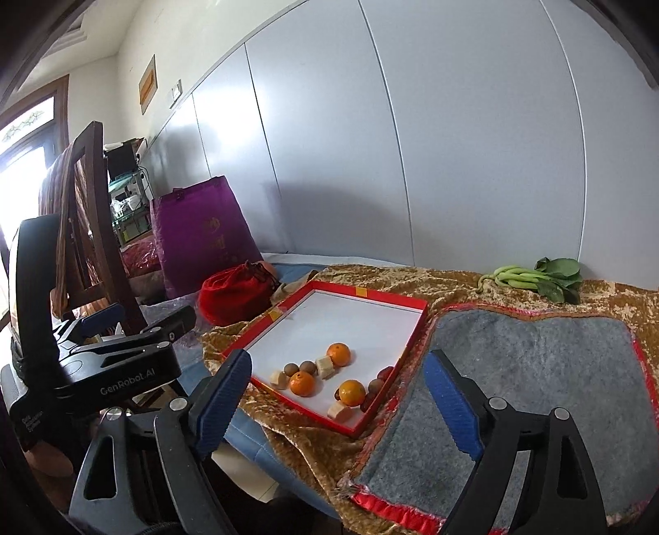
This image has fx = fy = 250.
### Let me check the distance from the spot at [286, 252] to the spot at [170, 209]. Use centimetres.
around 41.8cm

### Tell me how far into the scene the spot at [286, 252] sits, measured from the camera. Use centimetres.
around 82.2cm

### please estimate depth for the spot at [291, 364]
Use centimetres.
around 35.5cm

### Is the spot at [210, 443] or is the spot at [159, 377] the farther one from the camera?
the spot at [159, 377]

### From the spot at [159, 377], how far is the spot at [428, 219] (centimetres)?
around 53.0cm

